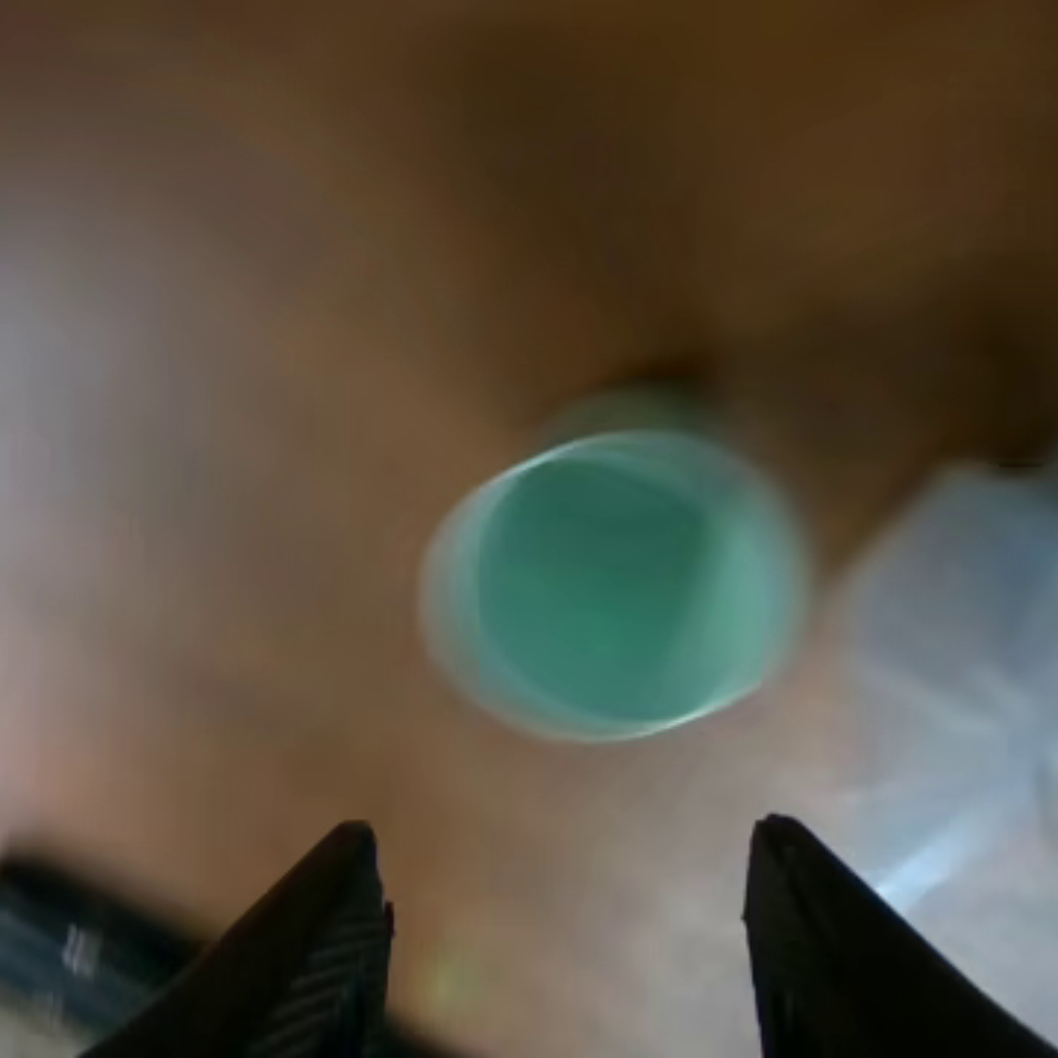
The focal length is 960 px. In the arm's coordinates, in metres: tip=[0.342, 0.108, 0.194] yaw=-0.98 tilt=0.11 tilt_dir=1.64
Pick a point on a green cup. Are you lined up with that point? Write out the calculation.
Green cup: pixel (615, 577)
Where the gripper would land: (641, 379)
Error right in the picture: about -0.004 m
Error up in the picture: about -0.050 m
Picture right, in the arm's axes = (cos(yaw), sin(yaw)) = (cos(-0.98), sin(-0.98)) = (0.557, -0.830)
Picture up, in the arm's axes = (-sin(yaw), cos(yaw)) = (0.830, 0.557)
Move = error right * picture right + error up * picture up = -0.004 * (0.557, -0.830) + (-0.050) * (0.830, 0.557) = (-0.044, -0.025) m
Goal = tip + move = (0.342, 0.108) + (-0.044, -0.025) = (0.298, 0.083) m
Length of the move = sqrt((-0.044)^2 + (-0.025)^2) = 0.051 m
Lined up (within 0.02 m)? 0.051 >= 0.02, so no
